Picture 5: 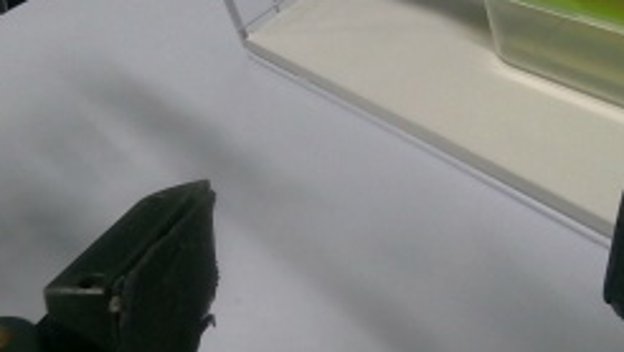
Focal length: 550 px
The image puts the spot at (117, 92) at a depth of 356 millimetres.
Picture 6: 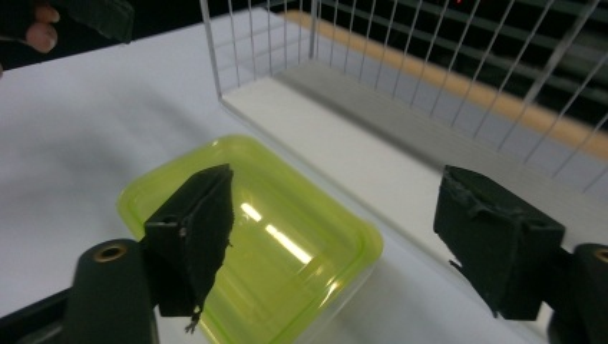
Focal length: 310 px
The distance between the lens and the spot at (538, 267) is 69 millimetres.
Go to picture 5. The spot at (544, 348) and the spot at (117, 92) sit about 288 millimetres from each other.
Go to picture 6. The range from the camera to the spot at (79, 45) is 492 millimetres.
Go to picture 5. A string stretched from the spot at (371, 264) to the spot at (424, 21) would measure 150 millimetres.
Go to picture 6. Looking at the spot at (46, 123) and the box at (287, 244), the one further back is the spot at (46, 123).
